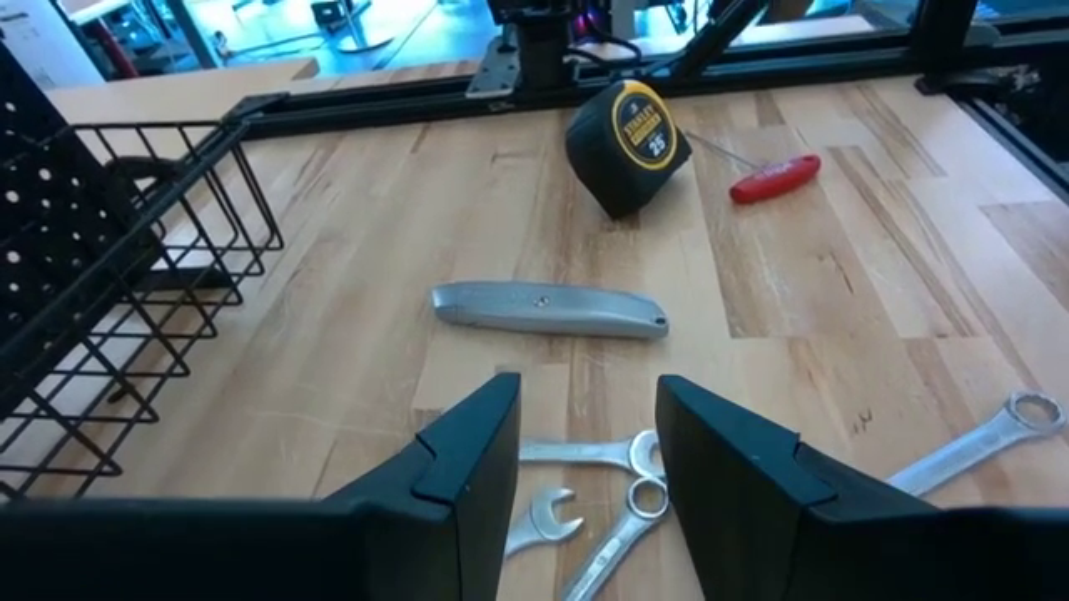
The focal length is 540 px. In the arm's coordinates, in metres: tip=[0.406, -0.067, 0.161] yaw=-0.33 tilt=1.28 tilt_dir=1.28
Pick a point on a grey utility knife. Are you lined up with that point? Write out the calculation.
Grey utility knife: pixel (552, 313)
Going straight down, the gripper lands: below the picture
Gap right in the picture: about -0.019 m
Gap up in the picture: about 0.174 m
Picture right, in the arm's axes = (cos(yaw), sin(yaw)) = (cos(-0.33), sin(-0.33)) = (0.946, -0.324)
Picture up, in the arm's axes = (-sin(yaw), cos(yaw)) = (0.324, 0.946)
Move = gap right * picture right + gap up * picture up = -0.019 * (0.946, -0.324) + 0.174 * (0.324, 0.946) = (0.038, 0.171) m
Goal = tip + move = (0.406, -0.067) + (0.038, 0.171) = (0.444, 0.104) m
Distance to move = sqrt(0.038^2 + 0.171^2) = 0.175 m
Lined up (within 0.02 m)? 0.175 >= 0.02, so no
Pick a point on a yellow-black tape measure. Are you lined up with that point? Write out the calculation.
Yellow-black tape measure: pixel (622, 124)
Going straight down, the gripper lands: below the picture
Gap right in the picture: about 0.039 m
Gap up in the picture: about 0.291 m
Picture right, in the arm's axes = (cos(yaw), sin(yaw)) = (cos(-0.33), sin(-0.33)) = (0.946, -0.324)
Picture up, in the arm's axes = (-sin(yaw), cos(yaw)) = (0.324, 0.946)
Move = gap right * picture right + gap up * picture up = 0.039 * (0.946, -0.324) + 0.291 * (0.324, 0.946) = (0.131, 0.263) m
Goal = tip + move = (0.406, -0.067) + (0.131, 0.263) = (0.537, 0.196) m
Distance to move = sqrt(0.131^2 + 0.263^2) = 0.294 m
Lined up (within 0.02 m)? 0.294 >= 0.02, so no
